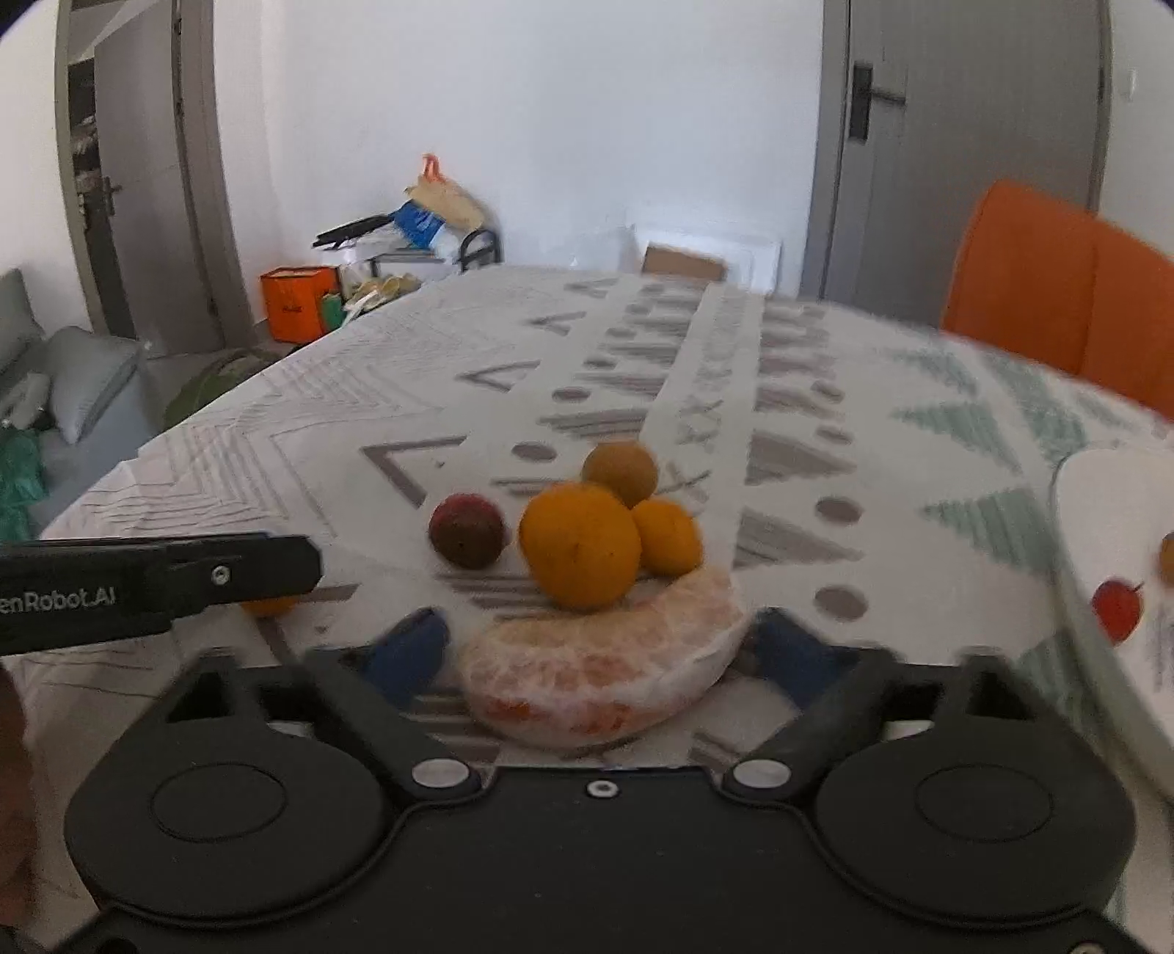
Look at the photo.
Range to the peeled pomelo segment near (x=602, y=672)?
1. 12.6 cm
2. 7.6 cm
1.
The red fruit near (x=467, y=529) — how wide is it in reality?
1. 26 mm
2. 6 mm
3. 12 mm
1.
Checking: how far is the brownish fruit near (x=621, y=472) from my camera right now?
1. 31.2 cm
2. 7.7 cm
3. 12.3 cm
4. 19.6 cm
4.
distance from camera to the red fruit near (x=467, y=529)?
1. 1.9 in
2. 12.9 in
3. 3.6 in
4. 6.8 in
4.
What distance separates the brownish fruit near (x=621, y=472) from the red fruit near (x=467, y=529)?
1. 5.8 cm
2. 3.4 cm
1.
